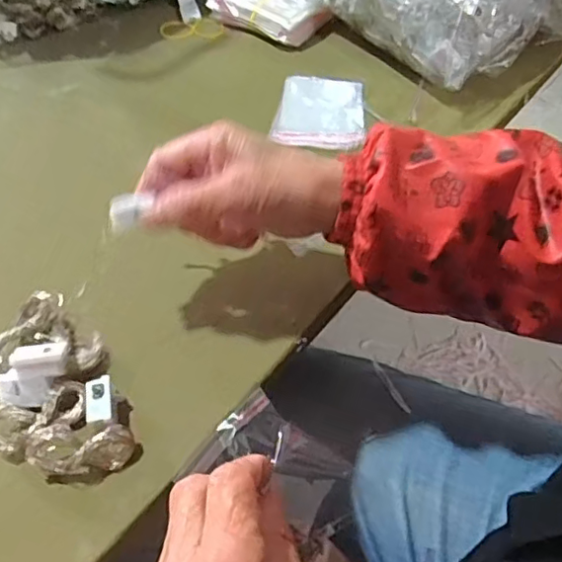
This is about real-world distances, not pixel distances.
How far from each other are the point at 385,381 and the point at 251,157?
21.8 centimetres

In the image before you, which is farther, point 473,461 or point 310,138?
point 310,138

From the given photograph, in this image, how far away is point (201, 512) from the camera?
23.6 centimetres

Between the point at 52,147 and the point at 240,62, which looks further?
the point at 240,62

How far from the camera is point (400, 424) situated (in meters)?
0.423

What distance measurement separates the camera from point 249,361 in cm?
36.0

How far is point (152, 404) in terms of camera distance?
352 mm

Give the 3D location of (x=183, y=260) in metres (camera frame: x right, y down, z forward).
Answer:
(-0.067, -0.015, 0.409)

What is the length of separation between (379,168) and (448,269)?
0.069 m

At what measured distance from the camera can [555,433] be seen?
42.9 cm

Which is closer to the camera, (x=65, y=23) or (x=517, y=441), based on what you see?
(x=517, y=441)

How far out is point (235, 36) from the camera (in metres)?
0.576

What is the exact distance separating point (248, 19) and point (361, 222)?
35.3 centimetres

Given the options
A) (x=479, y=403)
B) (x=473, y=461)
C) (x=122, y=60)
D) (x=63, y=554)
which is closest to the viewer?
(x=63, y=554)

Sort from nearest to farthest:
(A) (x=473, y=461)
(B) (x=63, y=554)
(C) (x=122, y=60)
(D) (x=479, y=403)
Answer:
(B) (x=63, y=554), (A) (x=473, y=461), (D) (x=479, y=403), (C) (x=122, y=60)

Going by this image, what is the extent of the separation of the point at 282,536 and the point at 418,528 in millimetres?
192

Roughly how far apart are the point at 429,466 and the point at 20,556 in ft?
0.824

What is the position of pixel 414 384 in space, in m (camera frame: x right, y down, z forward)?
(0.105, 0.080, 0.461)

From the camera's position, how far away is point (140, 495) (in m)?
0.319

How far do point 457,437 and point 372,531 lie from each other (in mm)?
88

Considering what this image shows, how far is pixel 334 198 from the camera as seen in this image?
0.324 meters

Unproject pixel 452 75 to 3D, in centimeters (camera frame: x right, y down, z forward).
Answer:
(14.5, -17.3, 47.0)

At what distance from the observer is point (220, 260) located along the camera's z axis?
406 mm
